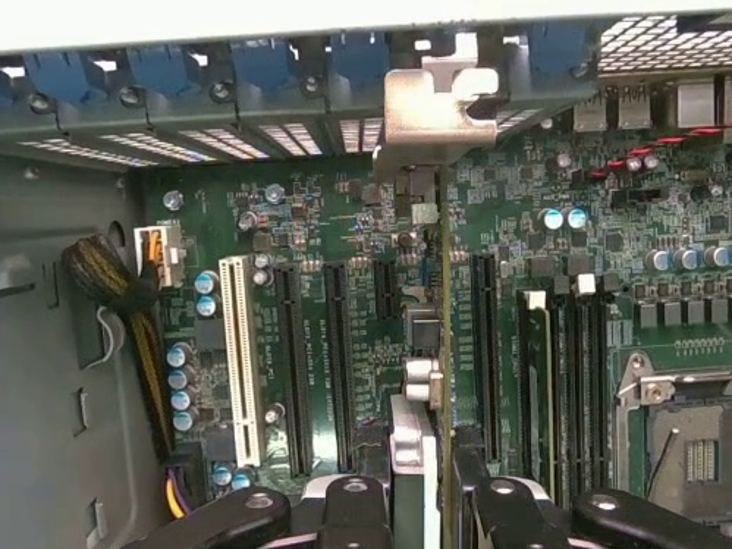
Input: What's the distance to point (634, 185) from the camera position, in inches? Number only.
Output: 9.4
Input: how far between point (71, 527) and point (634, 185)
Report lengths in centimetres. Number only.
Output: 24.1
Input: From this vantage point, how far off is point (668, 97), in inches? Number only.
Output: 8.4
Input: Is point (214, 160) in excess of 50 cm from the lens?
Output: no
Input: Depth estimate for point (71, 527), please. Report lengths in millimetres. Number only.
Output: 179
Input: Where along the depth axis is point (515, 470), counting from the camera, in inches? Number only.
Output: 9.9
